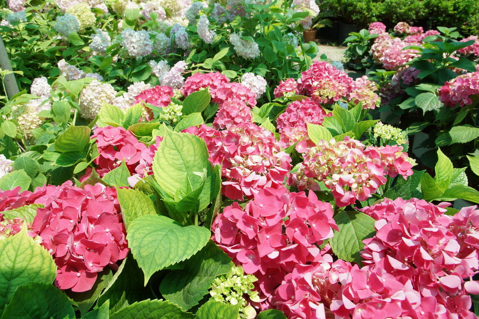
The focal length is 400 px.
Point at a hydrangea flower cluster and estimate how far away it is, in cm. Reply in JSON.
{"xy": [274, 235], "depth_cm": 54.1}
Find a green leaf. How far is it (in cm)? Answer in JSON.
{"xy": [162, 242], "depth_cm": 52.9}
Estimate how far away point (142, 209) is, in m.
0.615
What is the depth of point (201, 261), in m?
0.584
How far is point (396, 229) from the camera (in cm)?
53.8
